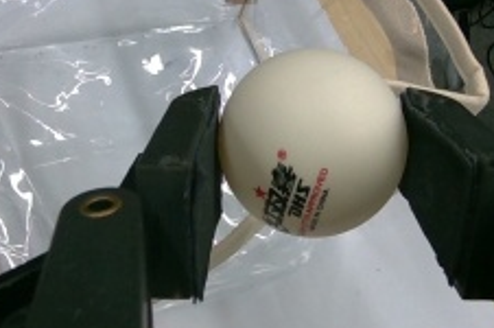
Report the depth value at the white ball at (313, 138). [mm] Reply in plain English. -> Close to 73 mm.
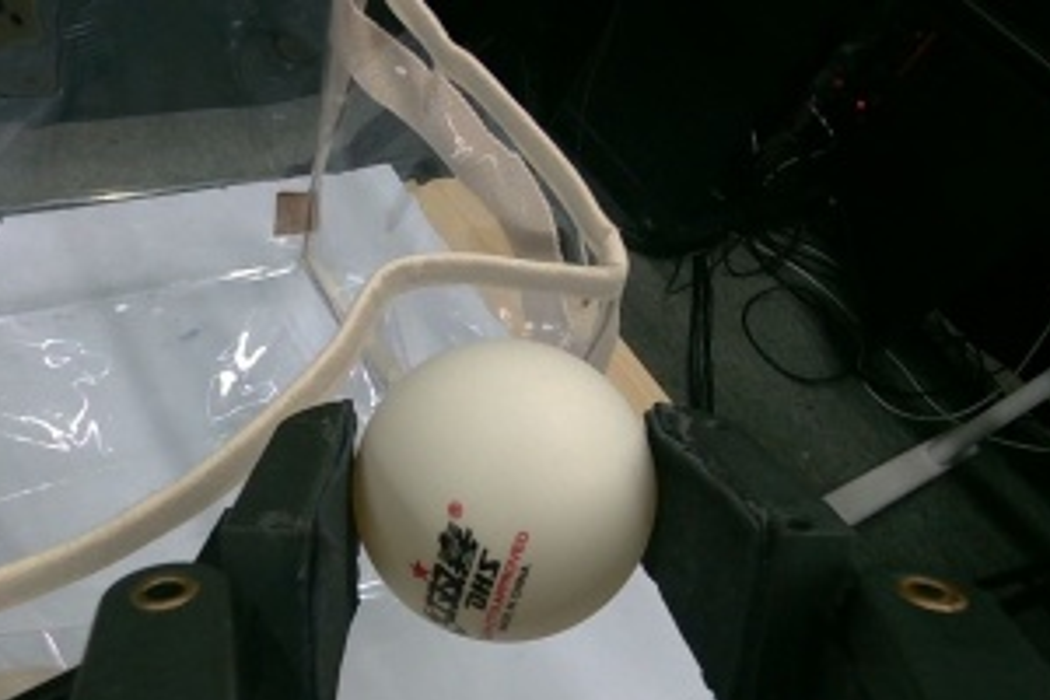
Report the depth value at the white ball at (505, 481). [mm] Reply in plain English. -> Close to 73 mm.
